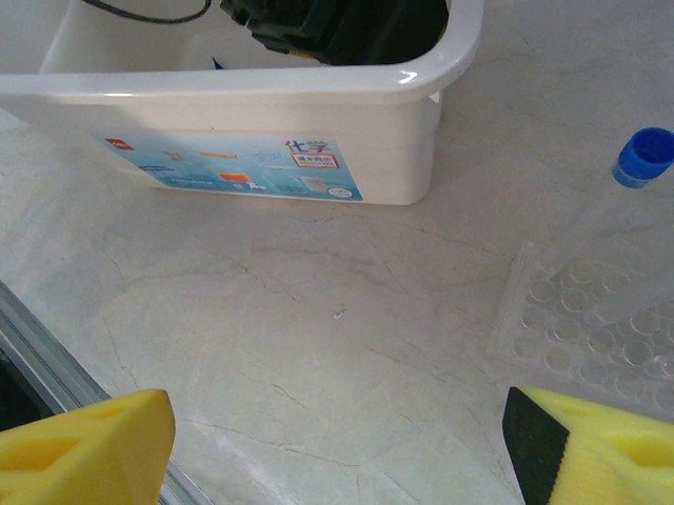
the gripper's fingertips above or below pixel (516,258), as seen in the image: Below.
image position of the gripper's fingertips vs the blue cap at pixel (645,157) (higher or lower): Lower.
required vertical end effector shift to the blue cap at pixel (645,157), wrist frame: 4 cm up.
